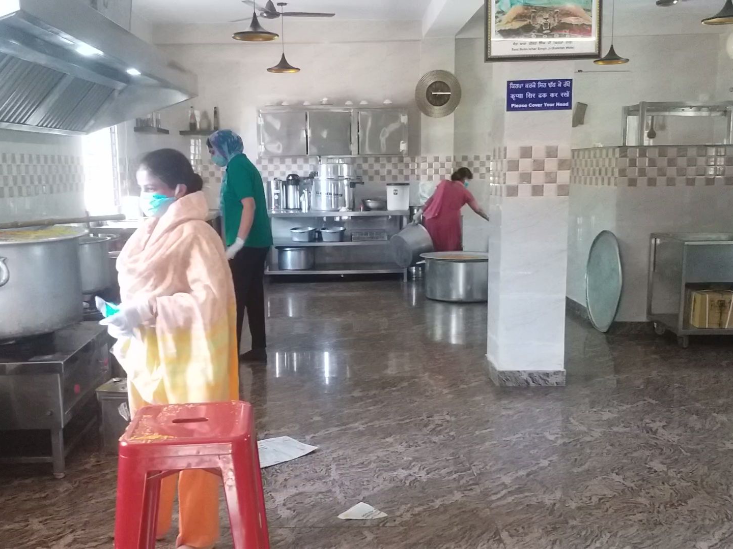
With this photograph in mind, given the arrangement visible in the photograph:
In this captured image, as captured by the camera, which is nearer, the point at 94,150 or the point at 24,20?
the point at 24,20

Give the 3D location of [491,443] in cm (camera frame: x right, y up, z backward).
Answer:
(64, -88, -370)

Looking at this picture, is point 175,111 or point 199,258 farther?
point 175,111

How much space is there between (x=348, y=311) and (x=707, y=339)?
310cm

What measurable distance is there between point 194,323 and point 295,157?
6.77 metres

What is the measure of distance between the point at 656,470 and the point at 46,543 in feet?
8.85

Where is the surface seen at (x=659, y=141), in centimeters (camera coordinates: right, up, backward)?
(370, 169, -917)

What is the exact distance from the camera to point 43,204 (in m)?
5.09

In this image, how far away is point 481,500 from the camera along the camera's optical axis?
121 inches

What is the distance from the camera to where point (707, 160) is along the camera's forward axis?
5.95 meters

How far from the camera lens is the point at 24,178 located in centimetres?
476

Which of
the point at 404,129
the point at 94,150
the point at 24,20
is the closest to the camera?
the point at 24,20

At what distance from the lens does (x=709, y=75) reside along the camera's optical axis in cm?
925

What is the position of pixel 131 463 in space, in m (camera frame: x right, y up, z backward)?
(-0.67, -0.54, -1.98)

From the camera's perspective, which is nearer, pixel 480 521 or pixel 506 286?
pixel 480 521

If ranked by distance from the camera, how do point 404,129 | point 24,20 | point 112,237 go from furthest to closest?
point 404,129 > point 112,237 > point 24,20

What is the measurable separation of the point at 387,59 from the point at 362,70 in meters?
0.35

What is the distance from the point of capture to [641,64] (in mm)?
9238

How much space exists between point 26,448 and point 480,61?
7595 millimetres

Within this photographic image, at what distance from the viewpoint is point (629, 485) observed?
3244 mm

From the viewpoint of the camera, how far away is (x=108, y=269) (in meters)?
4.05

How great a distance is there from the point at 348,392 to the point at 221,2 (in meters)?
5.07

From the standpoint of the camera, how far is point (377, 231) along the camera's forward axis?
8994mm
